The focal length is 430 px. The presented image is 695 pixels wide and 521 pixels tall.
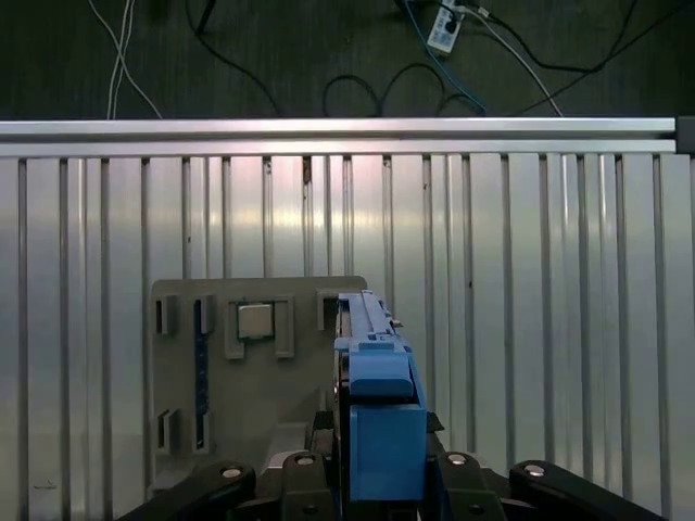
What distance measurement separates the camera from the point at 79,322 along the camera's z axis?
419 millimetres

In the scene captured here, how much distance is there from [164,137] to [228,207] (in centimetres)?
9.5

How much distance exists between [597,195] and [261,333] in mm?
366

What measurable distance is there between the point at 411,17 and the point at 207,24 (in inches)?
23.75

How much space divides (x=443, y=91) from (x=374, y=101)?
0.212 meters

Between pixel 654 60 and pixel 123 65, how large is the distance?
1.611 metres

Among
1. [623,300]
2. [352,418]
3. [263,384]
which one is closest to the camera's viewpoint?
[352,418]

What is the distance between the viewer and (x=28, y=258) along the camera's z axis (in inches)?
16.45

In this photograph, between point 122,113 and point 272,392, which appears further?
point 122,113

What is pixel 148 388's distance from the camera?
0.418 m

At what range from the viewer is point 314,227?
428 millimetres

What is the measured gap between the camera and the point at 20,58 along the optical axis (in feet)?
4.123

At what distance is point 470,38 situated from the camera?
50.71 inches

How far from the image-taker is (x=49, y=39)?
1.259 m

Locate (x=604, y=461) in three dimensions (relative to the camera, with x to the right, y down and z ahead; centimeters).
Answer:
(26.3, 19.9, 43.2)

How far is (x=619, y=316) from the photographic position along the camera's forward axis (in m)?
0.438

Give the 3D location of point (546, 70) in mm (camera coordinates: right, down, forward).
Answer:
(615, -596, 1301)

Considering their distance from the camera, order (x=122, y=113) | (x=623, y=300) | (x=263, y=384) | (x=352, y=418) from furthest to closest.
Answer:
(x=122, y=113)
(x=623, y=300)
(x=263, y=384)
(x=352, y=418)

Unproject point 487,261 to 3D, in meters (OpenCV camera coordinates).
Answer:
(0.143, -0.004, 0.433)

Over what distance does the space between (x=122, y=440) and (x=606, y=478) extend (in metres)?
0.485

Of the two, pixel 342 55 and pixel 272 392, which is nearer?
pixel 272 392

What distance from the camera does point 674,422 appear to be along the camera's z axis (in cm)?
43.4
